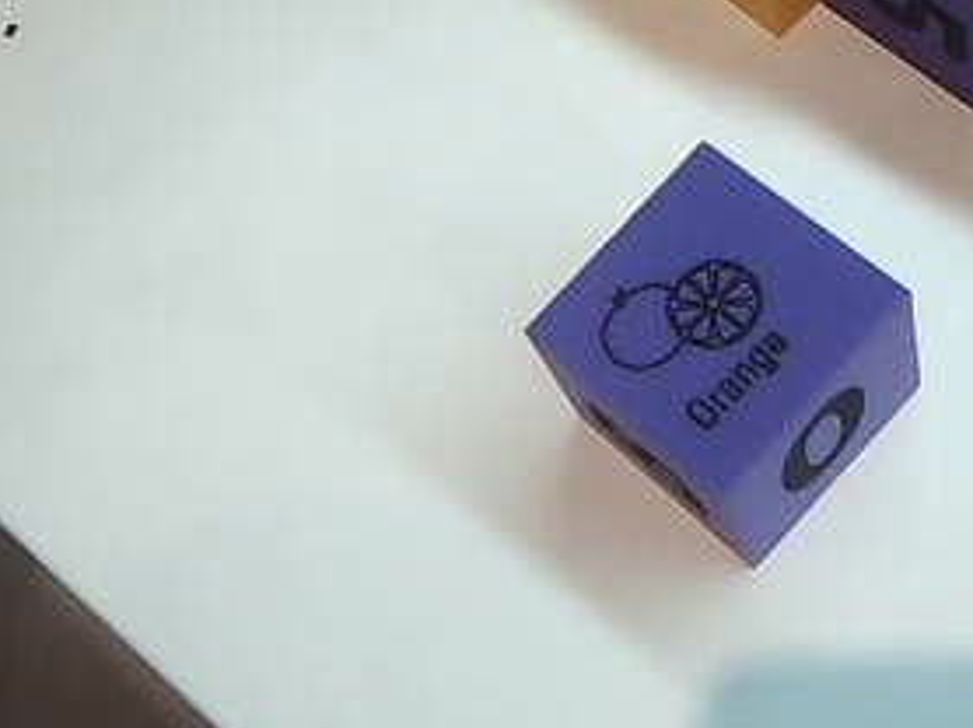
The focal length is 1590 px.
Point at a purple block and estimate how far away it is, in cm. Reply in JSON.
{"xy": [722, 341], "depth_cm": 29.2}
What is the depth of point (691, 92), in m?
0.373
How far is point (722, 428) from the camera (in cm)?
28.6
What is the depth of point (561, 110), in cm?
38.0
